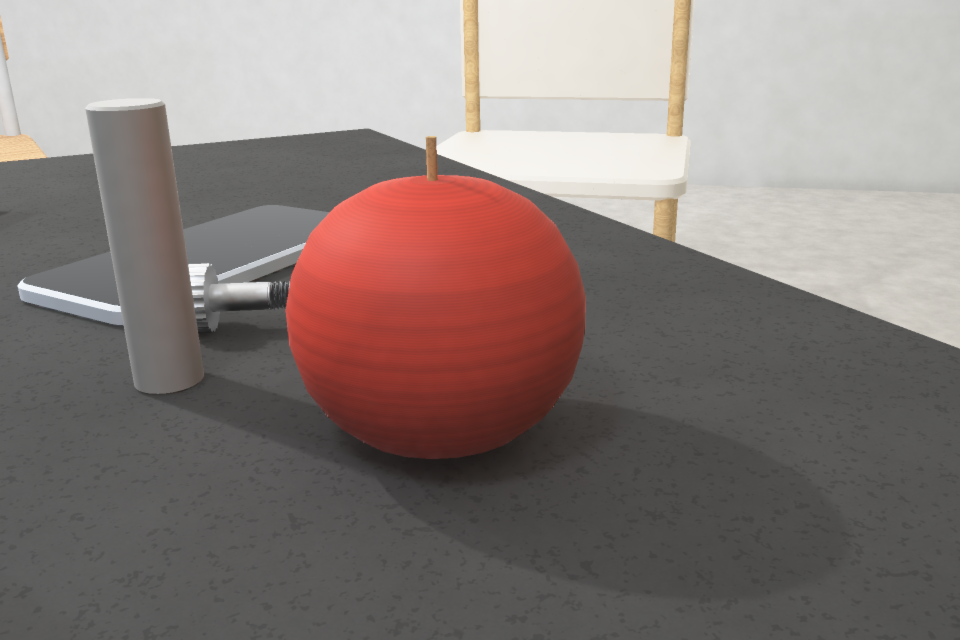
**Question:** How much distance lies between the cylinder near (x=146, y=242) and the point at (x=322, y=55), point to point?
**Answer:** roughly 342.6 cm

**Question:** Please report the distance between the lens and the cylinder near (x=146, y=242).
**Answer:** Its depth is about 24.1 cm.

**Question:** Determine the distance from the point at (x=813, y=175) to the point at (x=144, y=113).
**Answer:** That's roughly 327.2 cm.

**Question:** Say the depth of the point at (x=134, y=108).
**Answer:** Estimated at 22.9 cm.

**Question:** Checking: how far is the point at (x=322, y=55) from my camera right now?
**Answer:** 346.4 cm from the camera.

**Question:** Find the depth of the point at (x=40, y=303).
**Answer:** About 32.9 cm from the camera.

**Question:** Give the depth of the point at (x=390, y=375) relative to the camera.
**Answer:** Maybe 18.7 cm.

